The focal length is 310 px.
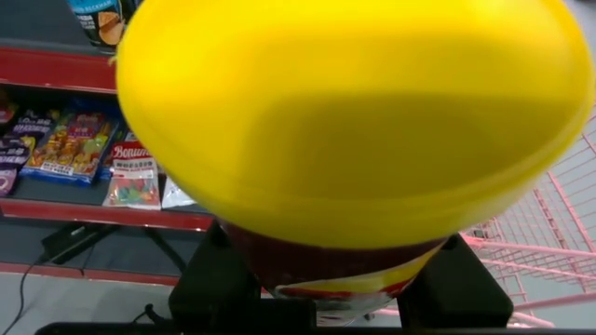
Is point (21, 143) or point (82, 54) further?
point (21, 143)

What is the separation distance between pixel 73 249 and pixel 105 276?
0.137 meters

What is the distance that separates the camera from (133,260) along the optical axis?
40.16 inches

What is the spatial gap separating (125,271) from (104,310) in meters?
0.139

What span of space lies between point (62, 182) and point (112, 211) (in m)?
0.140

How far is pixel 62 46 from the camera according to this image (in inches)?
13.69

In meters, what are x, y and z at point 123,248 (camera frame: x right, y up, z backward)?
(-0.577, -0.268, -1.036)

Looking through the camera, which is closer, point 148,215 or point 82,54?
point 82,54

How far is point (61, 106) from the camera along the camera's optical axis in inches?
31.94

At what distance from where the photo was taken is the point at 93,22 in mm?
317

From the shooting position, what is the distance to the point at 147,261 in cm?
102.0

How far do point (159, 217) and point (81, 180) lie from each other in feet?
0.642

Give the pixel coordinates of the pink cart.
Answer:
(559, 251)

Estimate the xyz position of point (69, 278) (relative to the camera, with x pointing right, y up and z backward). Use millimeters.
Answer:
(-754, -366, -1032)

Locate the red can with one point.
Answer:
[354, 121]

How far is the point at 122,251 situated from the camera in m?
1.032

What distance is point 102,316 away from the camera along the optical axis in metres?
0.997

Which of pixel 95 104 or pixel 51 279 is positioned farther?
pixel 51 279

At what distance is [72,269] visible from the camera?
3.277 feet
